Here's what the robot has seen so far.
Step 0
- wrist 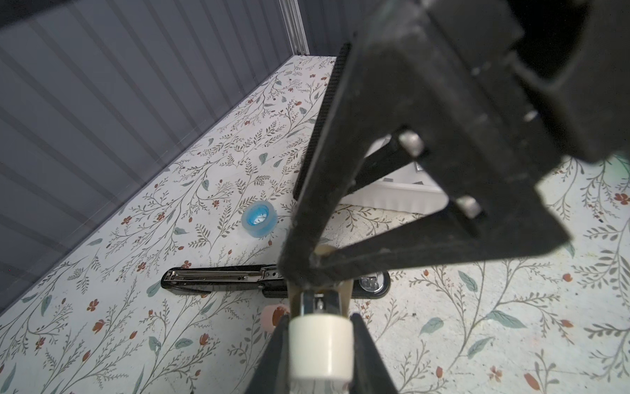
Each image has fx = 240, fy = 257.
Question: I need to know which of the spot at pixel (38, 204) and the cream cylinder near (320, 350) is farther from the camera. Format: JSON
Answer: {"estimate": "spot at pixel (38, 204)"}

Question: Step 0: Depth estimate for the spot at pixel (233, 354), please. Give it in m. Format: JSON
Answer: {"estimate_m": 0.268}

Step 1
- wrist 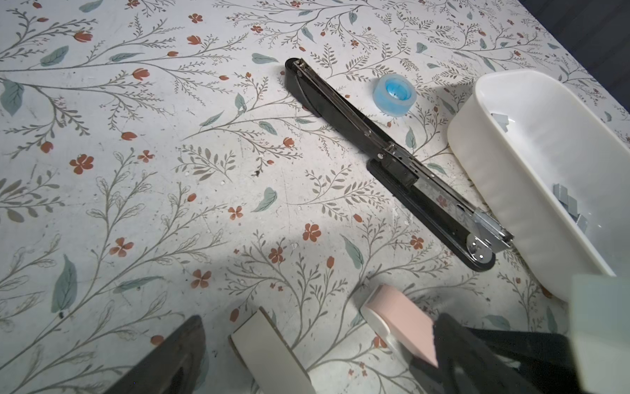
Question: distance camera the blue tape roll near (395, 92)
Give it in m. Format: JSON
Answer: {"estimate_m": 0.306}

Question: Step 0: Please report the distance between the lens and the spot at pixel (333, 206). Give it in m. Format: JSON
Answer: {"estimate_m": 0.067}

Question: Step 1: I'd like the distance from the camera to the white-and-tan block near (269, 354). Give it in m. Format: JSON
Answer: {"estimate_m": 0.143}

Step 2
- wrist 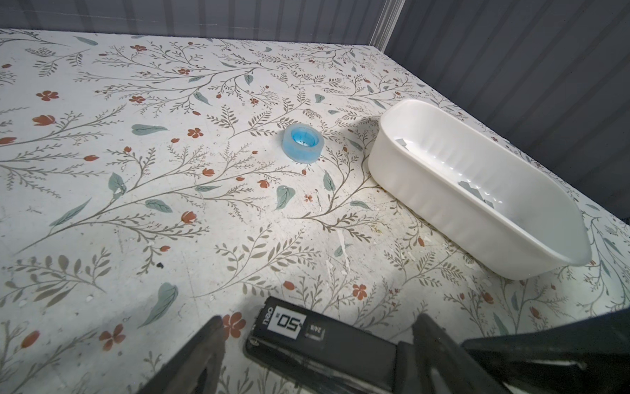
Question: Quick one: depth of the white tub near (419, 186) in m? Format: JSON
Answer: {"estimate_m": 0.261}

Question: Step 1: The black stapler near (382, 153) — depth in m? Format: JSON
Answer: {"estimate_m": 0.236}

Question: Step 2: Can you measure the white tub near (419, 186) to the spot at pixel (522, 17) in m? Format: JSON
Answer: {"estimate_m": 0.546}

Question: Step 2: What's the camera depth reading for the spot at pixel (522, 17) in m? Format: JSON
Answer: {"estimate_m": 0.501}

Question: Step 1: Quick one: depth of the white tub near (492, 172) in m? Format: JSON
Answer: {"estimate_m": 0.243}

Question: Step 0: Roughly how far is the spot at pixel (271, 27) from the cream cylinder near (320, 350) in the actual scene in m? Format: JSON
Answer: {"estimate_m": 0.813}

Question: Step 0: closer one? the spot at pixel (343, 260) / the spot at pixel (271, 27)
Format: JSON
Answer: {"estimate": "spot at pixel (343, 260)"}

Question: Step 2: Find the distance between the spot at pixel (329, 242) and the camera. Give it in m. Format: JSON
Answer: {"estimate_m": 0.231}

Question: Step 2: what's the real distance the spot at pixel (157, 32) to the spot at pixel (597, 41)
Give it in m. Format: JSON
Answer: {"estimate_m": 0.818}

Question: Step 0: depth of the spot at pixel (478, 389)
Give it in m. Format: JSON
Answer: {"estimate_m": 0.203}

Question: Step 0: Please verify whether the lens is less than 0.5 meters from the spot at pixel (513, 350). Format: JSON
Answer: {"estimate": true}

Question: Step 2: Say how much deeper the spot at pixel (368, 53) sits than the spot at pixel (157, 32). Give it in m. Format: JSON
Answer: {"estimate_m": 0.226}

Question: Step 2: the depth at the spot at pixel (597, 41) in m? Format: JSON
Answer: {"estimate_m": 0.437}

